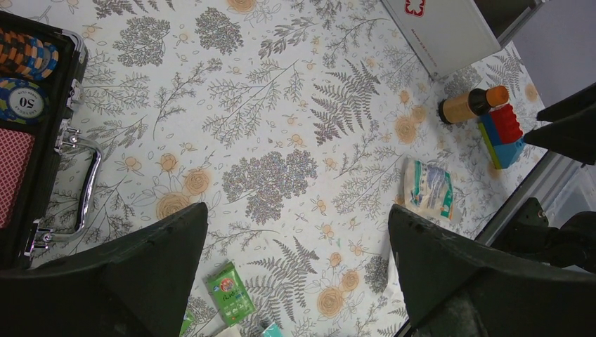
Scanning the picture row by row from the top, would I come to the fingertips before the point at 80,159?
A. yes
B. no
B. no

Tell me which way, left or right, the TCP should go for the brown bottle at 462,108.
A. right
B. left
A. right

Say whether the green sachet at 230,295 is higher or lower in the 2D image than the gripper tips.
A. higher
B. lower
B. lower

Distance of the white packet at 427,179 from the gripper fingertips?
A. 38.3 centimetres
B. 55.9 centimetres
A. 38.3 centimetres

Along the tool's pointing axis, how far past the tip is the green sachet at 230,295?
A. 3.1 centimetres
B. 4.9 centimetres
A. 3.1 centimetres

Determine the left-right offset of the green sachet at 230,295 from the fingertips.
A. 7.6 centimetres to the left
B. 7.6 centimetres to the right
A. 7.6 centimetres to the left

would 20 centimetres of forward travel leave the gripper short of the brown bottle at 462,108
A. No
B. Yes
B. Yes

